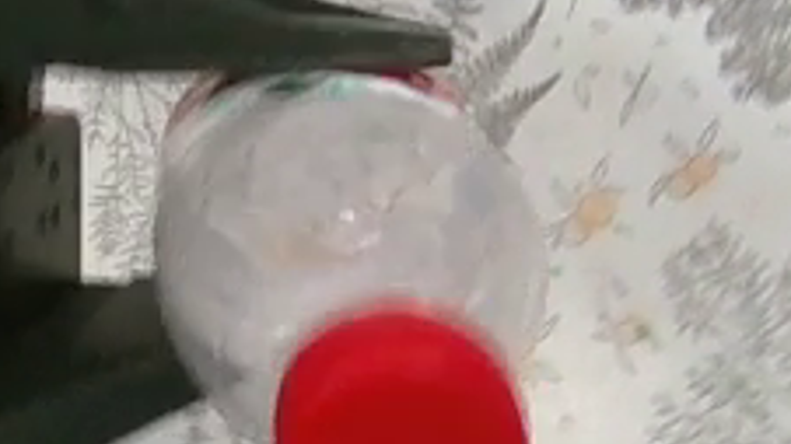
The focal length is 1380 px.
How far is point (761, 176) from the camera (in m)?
0.45
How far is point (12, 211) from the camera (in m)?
0.28
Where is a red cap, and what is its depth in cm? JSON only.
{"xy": [400, 431], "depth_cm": 16.6}
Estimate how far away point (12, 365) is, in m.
0.28
